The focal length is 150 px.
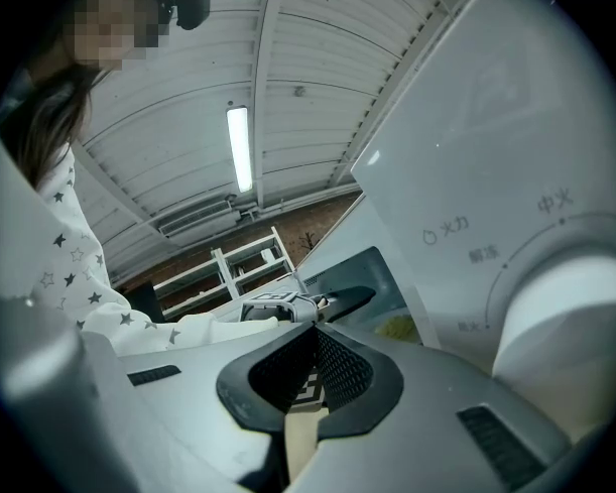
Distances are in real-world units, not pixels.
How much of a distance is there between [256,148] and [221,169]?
79.2 centimetres

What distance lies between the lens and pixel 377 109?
2.023m

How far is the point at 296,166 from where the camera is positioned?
113.79 inches

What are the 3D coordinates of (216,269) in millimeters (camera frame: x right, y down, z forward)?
(-1594, 404, 2424)

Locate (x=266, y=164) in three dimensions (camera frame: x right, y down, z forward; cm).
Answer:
(-75.6, -147.2, 251.6)

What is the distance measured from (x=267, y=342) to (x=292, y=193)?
3.814 meters

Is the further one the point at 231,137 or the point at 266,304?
the point at 231,137

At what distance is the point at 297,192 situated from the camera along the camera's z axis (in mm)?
3662

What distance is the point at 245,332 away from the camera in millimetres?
130

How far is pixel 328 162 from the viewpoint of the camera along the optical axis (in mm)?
3191

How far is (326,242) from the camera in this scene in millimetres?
179

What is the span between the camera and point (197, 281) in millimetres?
2368

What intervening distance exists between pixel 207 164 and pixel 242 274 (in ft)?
6.029

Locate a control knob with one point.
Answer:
[577,322]

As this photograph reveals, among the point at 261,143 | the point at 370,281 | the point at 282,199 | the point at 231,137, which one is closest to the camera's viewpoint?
the point at 370,281

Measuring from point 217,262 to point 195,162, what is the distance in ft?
5.104

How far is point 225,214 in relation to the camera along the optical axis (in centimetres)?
259.4

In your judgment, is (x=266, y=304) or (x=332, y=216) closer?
(x=266, y=304)
